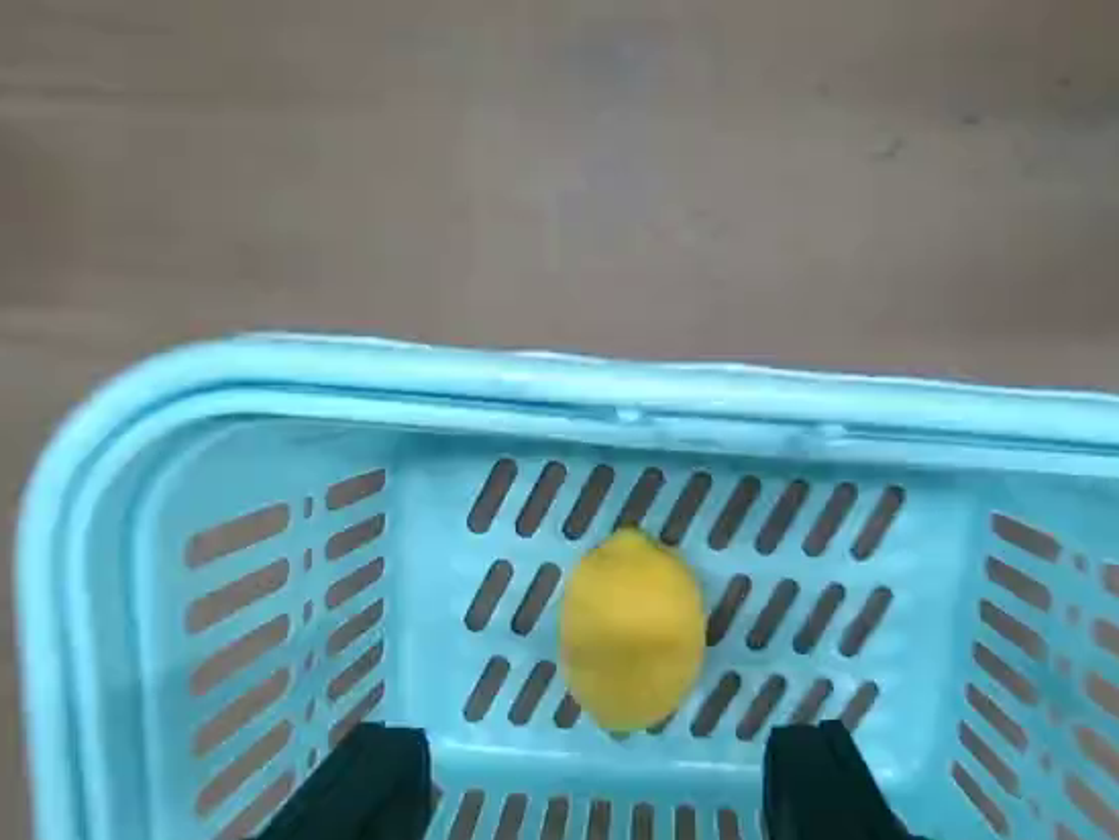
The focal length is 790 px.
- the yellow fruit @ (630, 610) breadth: 2 in
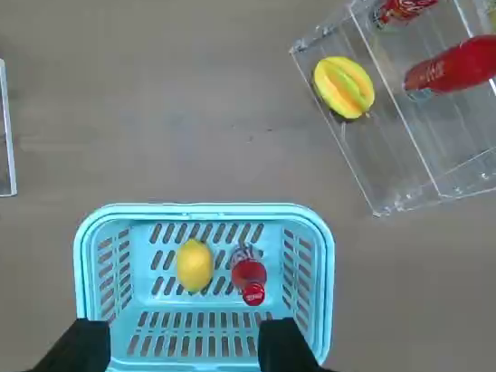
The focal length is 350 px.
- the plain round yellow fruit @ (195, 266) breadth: 2 in
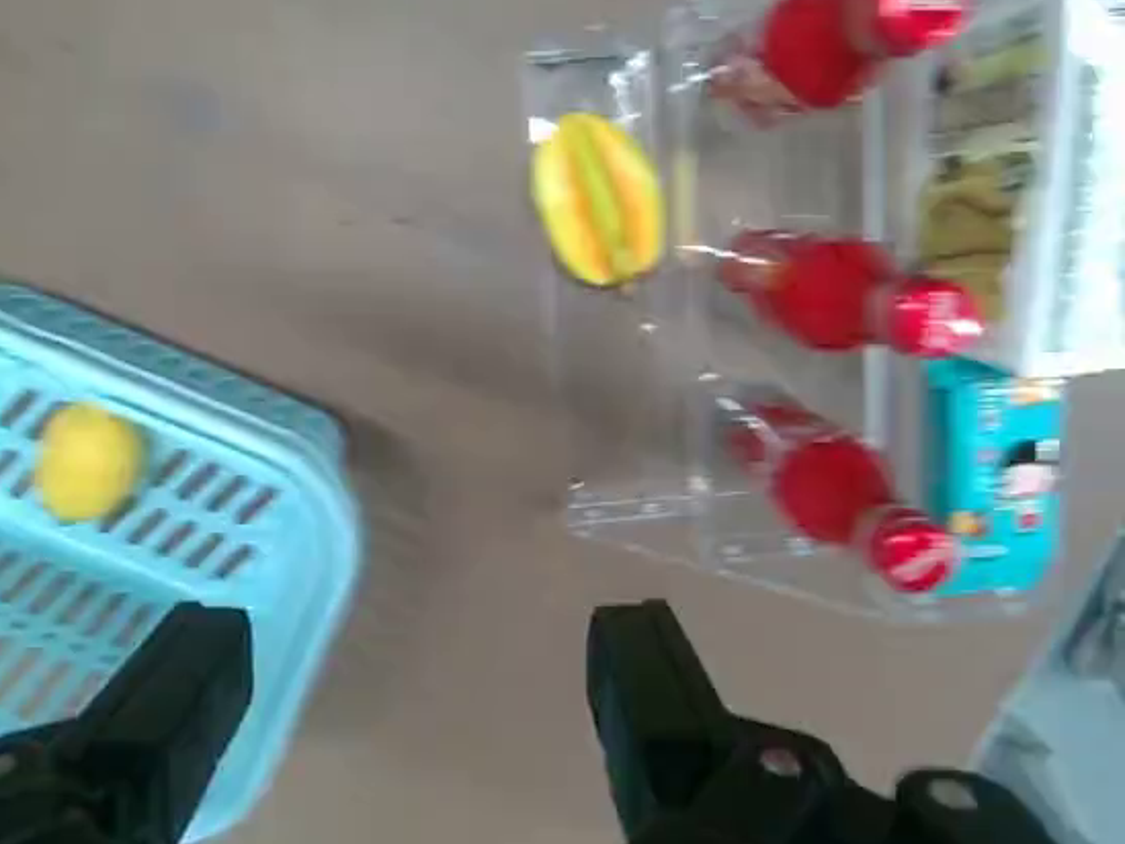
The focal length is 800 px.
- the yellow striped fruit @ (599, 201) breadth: 3 in
